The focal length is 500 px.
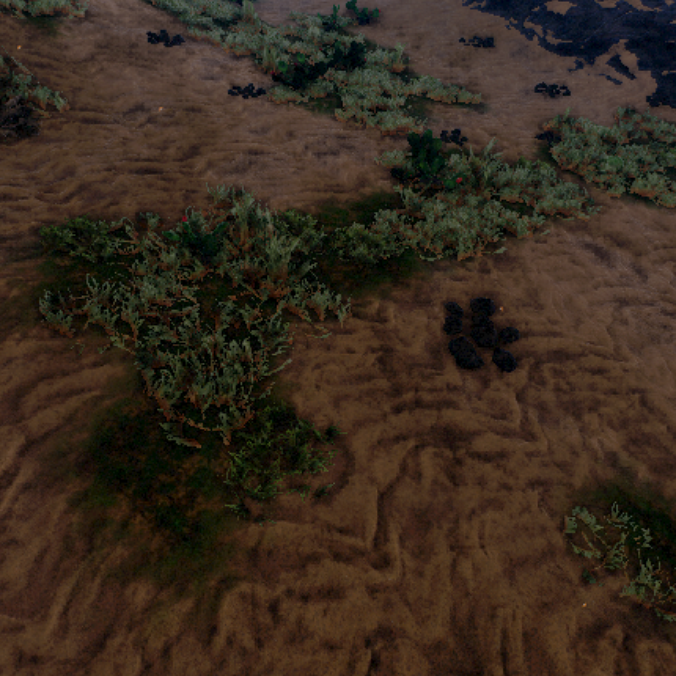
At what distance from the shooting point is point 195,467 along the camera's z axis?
9.00 ft

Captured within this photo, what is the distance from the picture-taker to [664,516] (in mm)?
2982

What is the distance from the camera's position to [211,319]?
3704mm

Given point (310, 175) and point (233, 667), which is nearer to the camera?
point (233, 667)

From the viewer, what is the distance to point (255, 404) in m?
3.17

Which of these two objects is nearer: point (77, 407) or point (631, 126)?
point (77, 407)

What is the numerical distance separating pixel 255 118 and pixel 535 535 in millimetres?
6274

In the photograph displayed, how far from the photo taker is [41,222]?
436 centimetres

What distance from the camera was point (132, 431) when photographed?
288 cm

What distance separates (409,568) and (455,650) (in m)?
0.40

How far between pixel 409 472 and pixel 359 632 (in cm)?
98

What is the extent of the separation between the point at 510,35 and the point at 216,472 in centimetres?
1245

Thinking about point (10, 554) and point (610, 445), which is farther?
point (610, 445)

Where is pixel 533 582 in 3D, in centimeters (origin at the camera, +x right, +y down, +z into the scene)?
(101, 127, 256)

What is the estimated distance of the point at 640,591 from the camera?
2.57m

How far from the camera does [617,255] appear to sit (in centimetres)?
547

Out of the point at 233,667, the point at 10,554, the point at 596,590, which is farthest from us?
the point at 596,590

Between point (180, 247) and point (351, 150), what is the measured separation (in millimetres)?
3181

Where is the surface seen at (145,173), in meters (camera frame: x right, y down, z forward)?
(-2.03, -1.71, 5.34)

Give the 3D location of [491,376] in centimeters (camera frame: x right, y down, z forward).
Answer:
(113, 29, 373)

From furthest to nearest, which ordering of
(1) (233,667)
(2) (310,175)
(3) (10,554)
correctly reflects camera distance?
(2) (310,175) > (3) (10,554) > (1) (233,667)

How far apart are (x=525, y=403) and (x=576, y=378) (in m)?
0.55

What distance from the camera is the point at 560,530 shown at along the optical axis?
2816 mm
